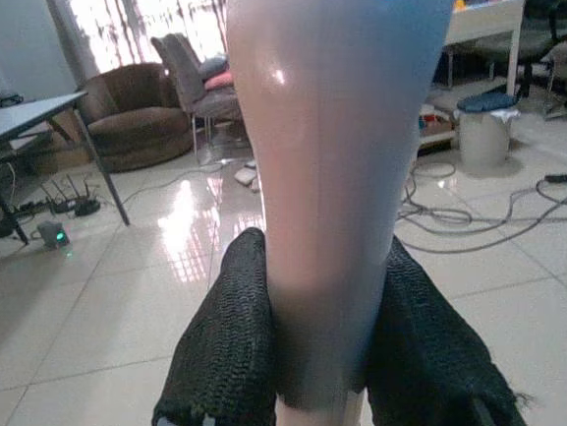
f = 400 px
Need the camera-distance difference: the spot at pixel (335, 418) minus the spot at pixel (413, 143). In millimetres, please.
Approx. 21 mm
Need the camera-distance difference: the spot at pixel (551, 274) minus the spot at pixel (358, 307). In millimetres, please.
Approx. 1043 mm
Need the camera-distance difference: the spot at pixel (24, 390) minus the spot at pixel (285, 403). In millimetres, please.
Approx. 994 mm
